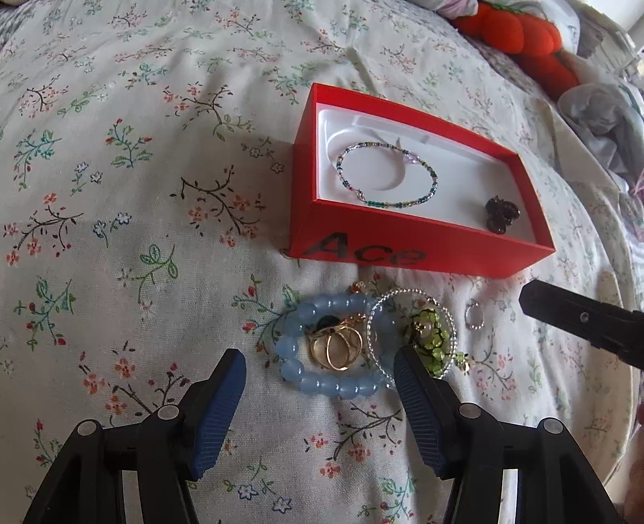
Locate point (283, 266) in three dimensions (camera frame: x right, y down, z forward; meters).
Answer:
(-0.022, -0.003, 0.165)

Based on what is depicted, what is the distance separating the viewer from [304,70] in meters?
0.239

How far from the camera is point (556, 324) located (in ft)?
0.357

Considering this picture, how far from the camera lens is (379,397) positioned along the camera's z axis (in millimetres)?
156

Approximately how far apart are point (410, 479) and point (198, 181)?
216 millimetres

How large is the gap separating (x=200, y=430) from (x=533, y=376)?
245 mm

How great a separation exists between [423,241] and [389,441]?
4.45 inches

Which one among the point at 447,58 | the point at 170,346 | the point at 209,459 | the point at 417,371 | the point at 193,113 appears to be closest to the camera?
the point at 209,459

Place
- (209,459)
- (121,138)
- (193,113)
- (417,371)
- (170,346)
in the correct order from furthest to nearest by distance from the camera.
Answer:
(193,113), (121,138), (170,346), (417,371), (209,459)

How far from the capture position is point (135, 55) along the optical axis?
182 mm

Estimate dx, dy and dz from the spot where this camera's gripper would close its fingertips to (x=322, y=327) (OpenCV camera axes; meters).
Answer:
(0.000, -0.005, 0.029)

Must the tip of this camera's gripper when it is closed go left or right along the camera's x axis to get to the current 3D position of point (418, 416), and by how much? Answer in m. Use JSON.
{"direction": "right", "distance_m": 0.030}

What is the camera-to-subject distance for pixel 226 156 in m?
0.174

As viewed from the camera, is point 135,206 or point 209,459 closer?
point 209,459

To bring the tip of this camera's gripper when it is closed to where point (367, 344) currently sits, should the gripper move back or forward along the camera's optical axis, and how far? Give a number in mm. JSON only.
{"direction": "forward", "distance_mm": 36}

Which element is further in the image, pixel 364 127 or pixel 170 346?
pixel 364 127

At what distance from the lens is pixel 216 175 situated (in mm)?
166

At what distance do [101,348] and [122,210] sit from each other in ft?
0.250

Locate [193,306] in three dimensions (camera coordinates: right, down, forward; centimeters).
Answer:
(-6.6, 1.8, 14.1)

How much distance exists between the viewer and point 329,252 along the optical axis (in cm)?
16.6

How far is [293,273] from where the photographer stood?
16.6 cm

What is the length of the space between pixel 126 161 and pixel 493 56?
825 mm

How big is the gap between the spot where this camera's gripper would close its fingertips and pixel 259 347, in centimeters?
3.6

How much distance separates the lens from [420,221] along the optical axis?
0.134m

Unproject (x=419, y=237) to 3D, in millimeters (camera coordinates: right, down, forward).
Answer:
(50, -18, 149)

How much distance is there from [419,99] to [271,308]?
273 millimetres

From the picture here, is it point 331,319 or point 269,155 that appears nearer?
point 331,319
